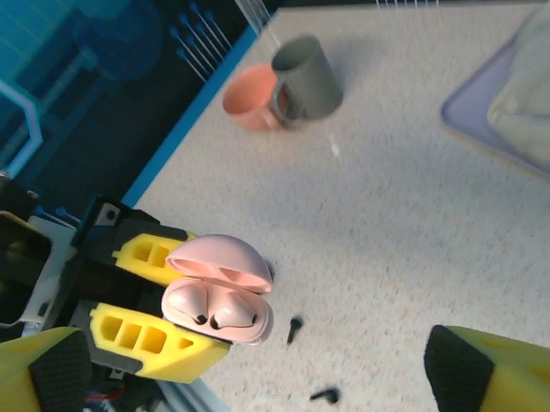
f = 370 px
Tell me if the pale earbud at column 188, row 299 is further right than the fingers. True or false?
false
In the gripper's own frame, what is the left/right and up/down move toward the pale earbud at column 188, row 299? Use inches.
1.1 inches to the left, 1.1 inches down
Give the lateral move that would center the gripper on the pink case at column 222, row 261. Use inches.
0.5 inches to the left
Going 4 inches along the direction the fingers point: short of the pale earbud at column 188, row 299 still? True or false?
false
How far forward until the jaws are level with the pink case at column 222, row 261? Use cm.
5.4 centimetres
